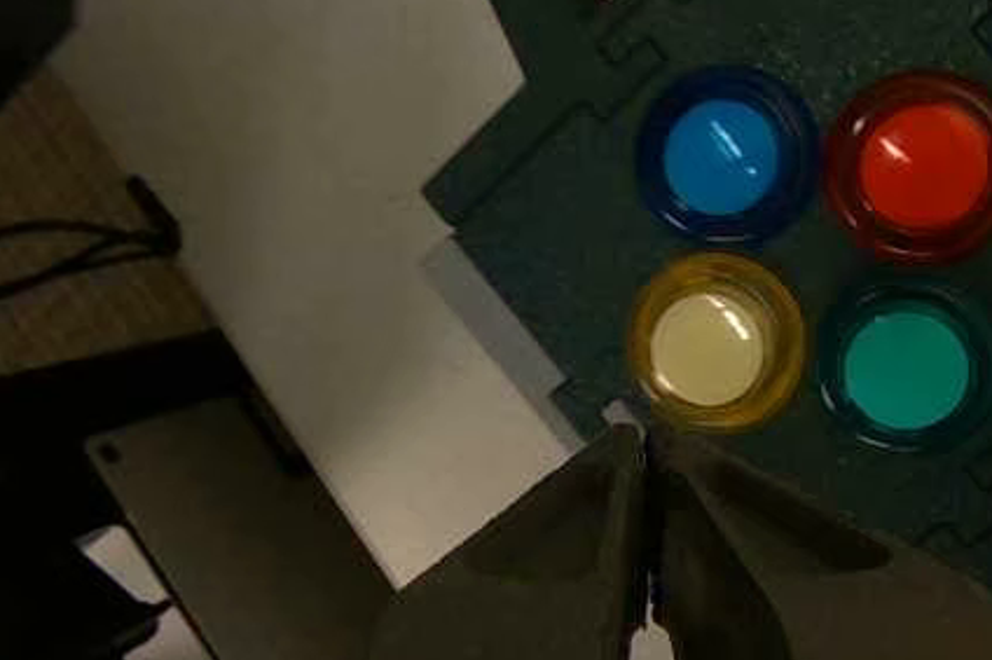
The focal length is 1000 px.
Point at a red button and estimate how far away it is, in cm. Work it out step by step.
Position in the image: (922, 165)
Edges: (922, 71), (922, 263)
Span in pixels = 263 - 71 = 192 px
Physical span: about 3.2 cm
Distance = focal length * physical span / span in pixels = 1000 * 3.2 / 192 = 16.7 cm
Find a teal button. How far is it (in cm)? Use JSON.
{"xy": [901, 368], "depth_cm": 16.6}
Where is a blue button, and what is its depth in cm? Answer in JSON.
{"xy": [728, 157], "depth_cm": 17.3}
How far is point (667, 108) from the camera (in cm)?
17.7
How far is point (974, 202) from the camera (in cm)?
16.2
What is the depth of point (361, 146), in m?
0.298
